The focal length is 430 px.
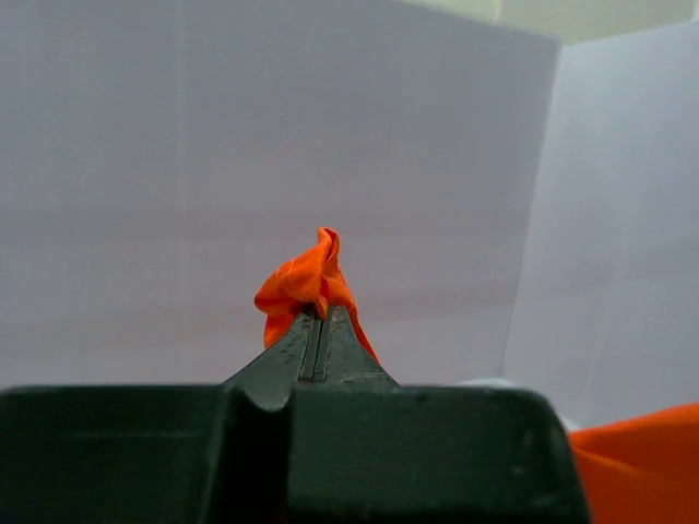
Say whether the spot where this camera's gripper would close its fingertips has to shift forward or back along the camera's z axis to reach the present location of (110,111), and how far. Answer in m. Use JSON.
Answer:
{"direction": "forward", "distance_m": 0.500}

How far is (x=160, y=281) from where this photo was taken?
2.455ft

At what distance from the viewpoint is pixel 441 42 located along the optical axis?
0.847 metres

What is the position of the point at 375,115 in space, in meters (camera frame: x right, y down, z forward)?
(0.066, -0.293, 0.831)

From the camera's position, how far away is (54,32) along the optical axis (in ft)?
1.959

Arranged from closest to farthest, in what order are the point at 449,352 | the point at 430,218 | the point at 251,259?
1. the point at 251,259
2. the point at 430,218
3. the point at 449,352

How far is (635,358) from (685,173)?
0.366 metres

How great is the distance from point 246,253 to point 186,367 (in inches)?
9.65

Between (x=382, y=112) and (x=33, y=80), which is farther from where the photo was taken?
(x=382, y=112)

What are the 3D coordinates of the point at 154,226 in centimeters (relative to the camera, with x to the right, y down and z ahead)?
(-31.5, -6.7, 72.0)

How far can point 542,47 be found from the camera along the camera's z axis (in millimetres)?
951

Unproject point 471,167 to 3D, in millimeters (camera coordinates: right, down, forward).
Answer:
(292, -222, 962)

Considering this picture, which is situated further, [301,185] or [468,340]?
[468,340]

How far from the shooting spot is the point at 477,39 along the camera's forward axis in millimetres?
879

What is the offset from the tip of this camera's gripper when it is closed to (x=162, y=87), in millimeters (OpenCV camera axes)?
(-277, -298, 520)

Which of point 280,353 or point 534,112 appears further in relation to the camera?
point 534,112

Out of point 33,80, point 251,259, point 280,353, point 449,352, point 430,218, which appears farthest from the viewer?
point 449,352

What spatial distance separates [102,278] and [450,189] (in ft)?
2.338

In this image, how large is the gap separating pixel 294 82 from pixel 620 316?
2.613 ft

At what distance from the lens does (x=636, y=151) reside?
32.89 inches

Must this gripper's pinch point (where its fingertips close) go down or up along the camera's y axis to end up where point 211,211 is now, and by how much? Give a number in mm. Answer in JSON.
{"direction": "up", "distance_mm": 113}

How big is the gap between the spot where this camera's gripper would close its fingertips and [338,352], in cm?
5.1

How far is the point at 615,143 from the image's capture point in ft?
2.864

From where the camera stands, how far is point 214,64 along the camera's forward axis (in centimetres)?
69.2

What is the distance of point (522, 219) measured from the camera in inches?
42.20

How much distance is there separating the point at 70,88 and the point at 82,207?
6.89 inches

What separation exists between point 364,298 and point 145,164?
50.1 centimetres
